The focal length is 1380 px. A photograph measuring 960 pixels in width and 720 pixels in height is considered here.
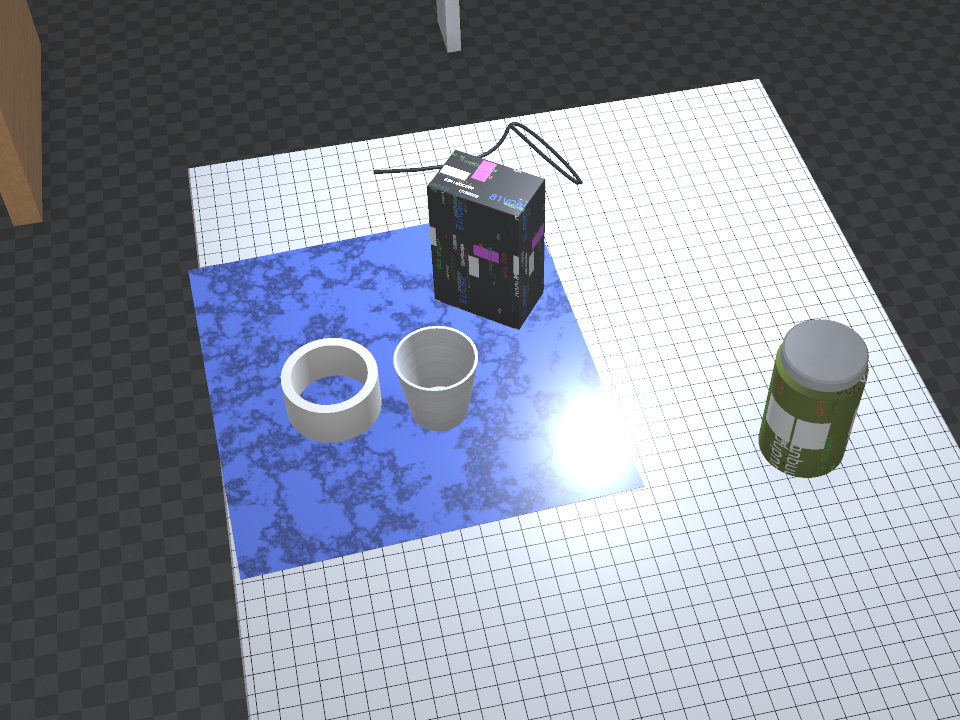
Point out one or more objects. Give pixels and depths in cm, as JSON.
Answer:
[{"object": "box", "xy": [487, 238], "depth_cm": 136.6}]

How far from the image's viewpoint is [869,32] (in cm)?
325.2

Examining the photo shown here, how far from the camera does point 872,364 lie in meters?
1.409

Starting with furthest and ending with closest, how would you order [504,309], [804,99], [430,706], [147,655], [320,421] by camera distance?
[804,99], [147,655], [504,309], [320,421], [430,706]

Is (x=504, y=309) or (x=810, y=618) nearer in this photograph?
(x=810, y=618)

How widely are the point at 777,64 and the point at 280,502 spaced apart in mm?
2220

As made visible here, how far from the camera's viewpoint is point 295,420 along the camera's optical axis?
1357 mm

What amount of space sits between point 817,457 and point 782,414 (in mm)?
61

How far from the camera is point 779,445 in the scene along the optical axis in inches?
51.01

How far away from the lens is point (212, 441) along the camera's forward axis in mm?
2523

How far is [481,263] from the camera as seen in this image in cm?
139.8

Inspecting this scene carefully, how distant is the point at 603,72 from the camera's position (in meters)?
3.180

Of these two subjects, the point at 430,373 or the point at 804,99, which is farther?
the point at 804,99

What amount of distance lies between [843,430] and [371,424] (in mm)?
454

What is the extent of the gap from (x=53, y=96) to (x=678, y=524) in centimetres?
234.1

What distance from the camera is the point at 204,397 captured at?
2.590 metres

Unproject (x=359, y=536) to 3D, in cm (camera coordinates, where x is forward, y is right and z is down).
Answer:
(129.0, -11.3, 16.5)

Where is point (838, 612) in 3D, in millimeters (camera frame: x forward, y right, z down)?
(1227, 319, 225)
